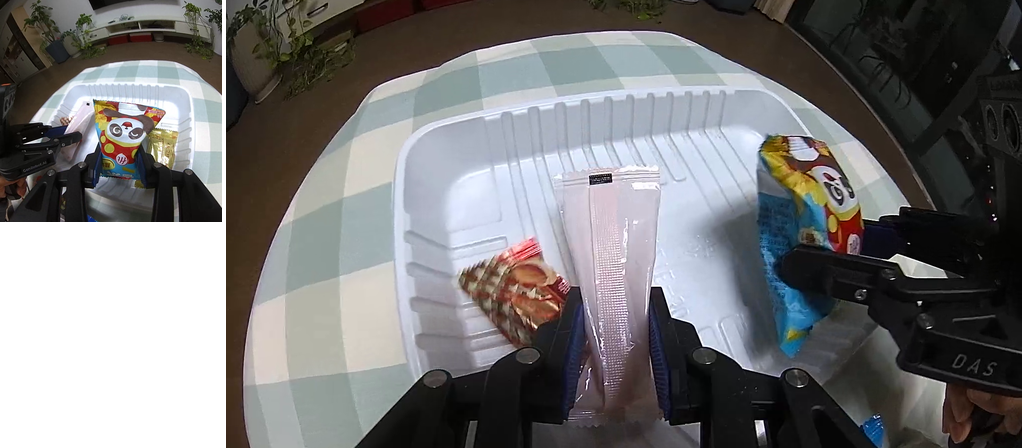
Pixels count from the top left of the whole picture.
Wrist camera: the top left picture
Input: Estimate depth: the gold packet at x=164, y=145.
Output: Estimated at 0.126 m.
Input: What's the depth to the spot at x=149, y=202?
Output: It's about 0.093 m away.
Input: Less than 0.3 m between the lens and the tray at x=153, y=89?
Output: Yes.
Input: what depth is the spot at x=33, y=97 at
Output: 1.668 m or so.
